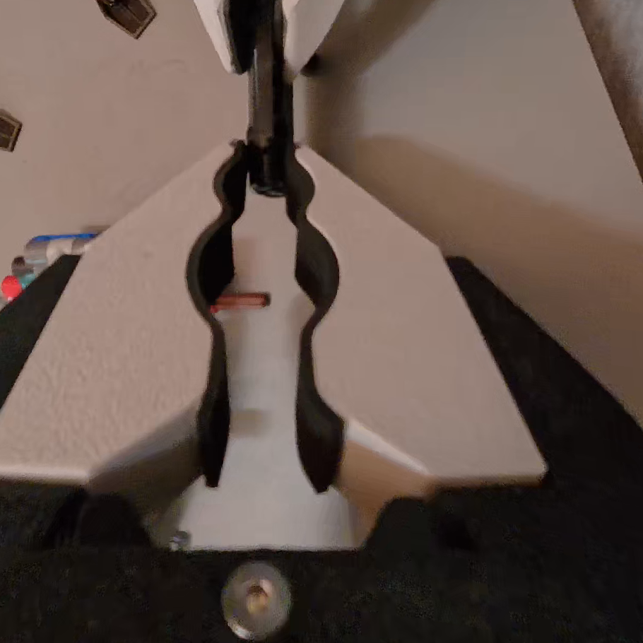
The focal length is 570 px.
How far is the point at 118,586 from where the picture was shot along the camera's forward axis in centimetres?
5.5

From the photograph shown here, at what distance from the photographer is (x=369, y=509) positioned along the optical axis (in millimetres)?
80

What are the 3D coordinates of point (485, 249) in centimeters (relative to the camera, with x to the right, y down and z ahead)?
(4.3, -2.2, 15.7)

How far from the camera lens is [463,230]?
0.16 meters

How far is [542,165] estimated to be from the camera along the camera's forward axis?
0.15 metres

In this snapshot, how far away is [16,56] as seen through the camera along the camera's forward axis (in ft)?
0.66

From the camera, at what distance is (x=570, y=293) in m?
0.15

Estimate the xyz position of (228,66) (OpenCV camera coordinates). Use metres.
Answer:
(-0.024, -0.067, 0.136)

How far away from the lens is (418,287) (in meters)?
0.09

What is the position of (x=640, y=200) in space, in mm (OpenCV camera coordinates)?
(77, -32, 145)

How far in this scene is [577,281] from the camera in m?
0.15

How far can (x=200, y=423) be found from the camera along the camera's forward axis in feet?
0.24
